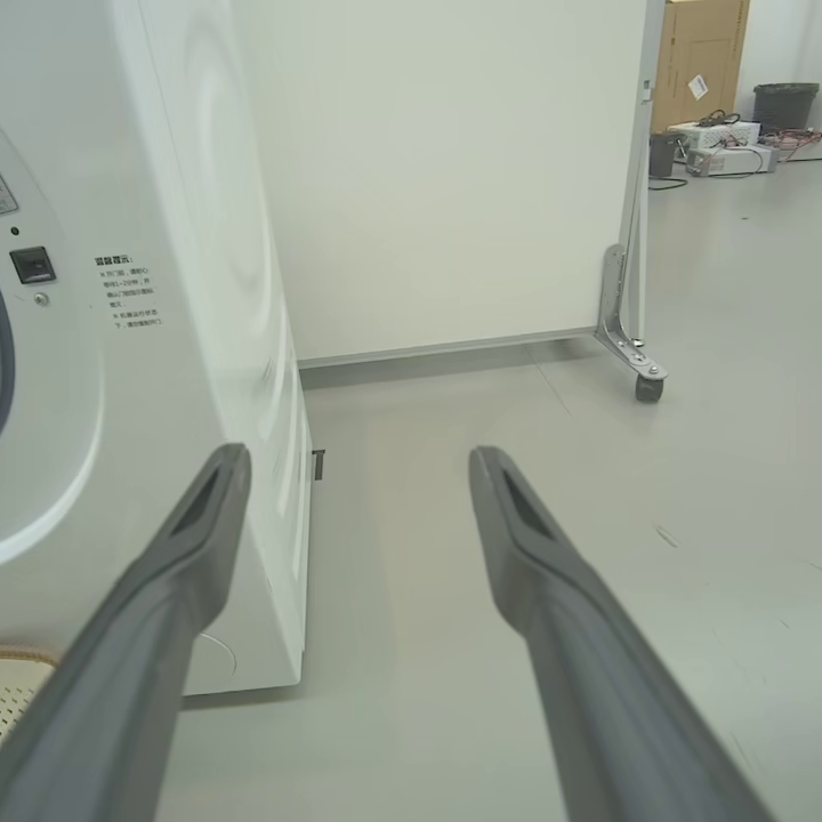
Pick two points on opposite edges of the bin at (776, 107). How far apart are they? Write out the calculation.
True span ~ 26.7 cm
Edges: (754, 107), (811, 107)
Span in the image = 811 - 754 = 57 px
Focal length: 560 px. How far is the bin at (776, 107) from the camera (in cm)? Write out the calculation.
Distance = focal length * true span / span in the image = 560 * 26.7 / 57 = 262.3 cm
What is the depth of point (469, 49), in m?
0.84
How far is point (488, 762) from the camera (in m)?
0.51
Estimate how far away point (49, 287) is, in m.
0.35
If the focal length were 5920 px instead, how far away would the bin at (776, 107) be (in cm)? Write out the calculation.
Distance = focal length * true span / span in the image = 5920 * 26.7 / 57 = 2773.1 cm
